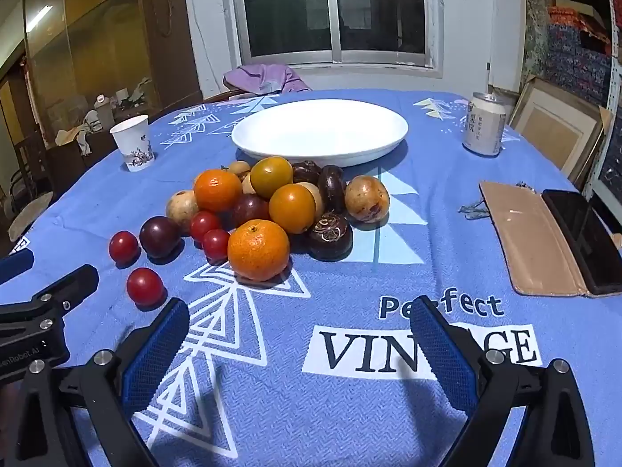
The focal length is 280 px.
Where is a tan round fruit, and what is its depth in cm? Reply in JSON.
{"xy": [367, 198], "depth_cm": 22.8}
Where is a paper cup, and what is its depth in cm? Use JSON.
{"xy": [132, 138], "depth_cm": 37.3}
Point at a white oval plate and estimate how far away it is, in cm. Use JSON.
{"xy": [337, 131], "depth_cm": 42.2}
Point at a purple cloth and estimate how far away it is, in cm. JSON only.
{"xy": [260, 79], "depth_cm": 113.9}
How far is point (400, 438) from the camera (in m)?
0.102
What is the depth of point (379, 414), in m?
0.116
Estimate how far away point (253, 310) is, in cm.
18.6
